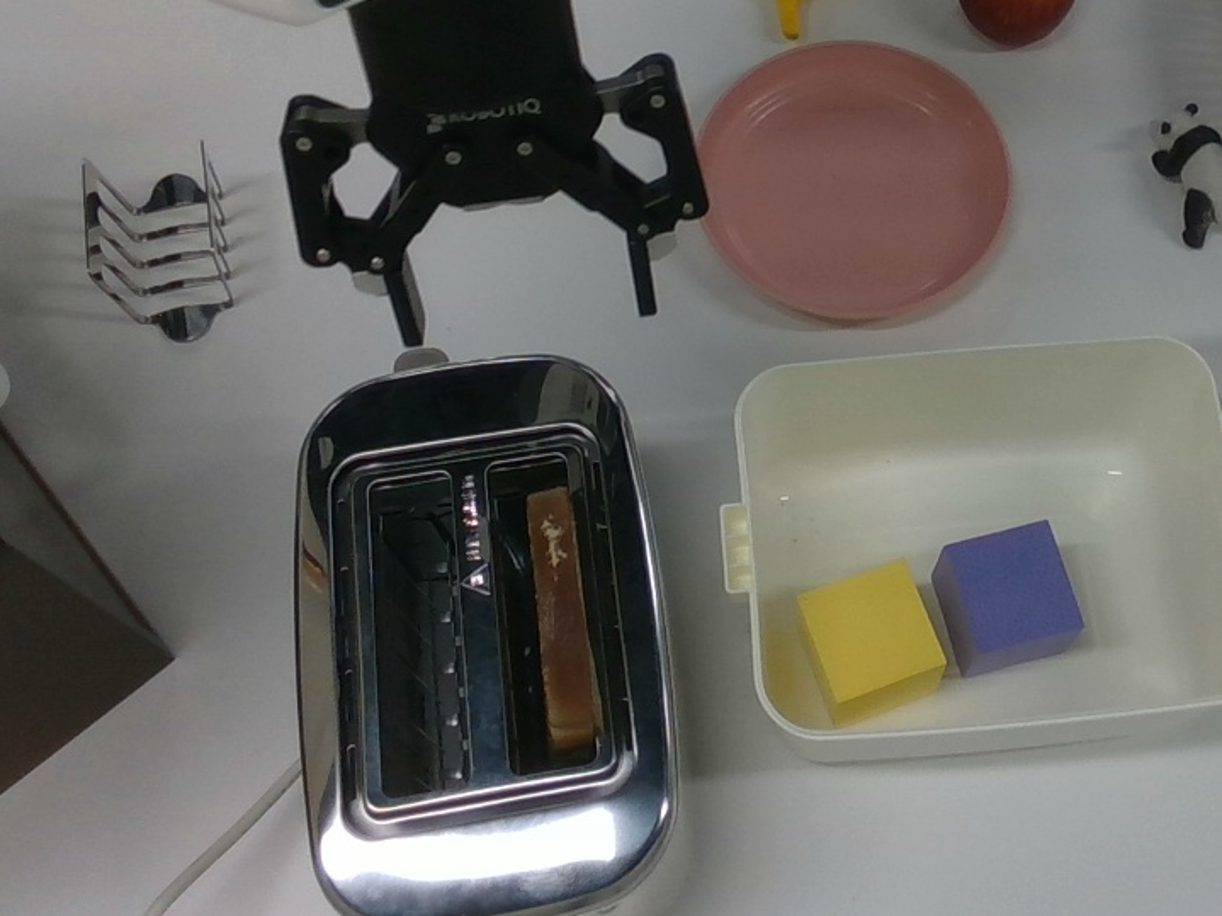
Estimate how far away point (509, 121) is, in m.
0.54
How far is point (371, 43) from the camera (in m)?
0.50
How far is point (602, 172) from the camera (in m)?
0.56
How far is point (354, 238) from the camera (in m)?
0.57
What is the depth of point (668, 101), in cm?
54.3
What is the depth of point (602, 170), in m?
0.56
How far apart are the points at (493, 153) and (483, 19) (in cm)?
6.9
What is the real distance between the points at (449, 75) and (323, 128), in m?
0.07
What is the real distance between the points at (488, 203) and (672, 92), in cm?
8.1
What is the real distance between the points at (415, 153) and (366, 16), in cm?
6.2
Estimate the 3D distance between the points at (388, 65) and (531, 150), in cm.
6.0
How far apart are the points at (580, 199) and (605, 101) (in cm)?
3.8
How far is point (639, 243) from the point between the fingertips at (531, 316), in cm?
6.1
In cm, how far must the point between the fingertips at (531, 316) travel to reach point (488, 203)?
6.3
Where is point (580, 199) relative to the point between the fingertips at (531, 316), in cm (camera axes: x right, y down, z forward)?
2.8, -4.3, -5.0
